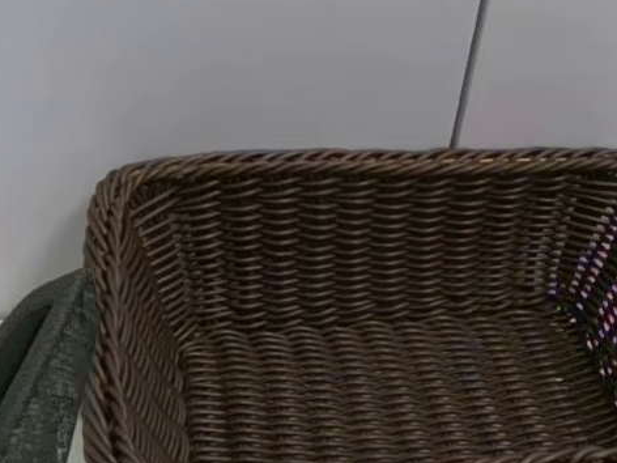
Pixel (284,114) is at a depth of 419 millimeters.
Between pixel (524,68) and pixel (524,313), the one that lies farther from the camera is pixel (524,313).
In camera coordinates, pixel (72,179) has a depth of 428 millimeters.
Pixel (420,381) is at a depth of 449 millimeters.
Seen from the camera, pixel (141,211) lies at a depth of 414 millimeters.
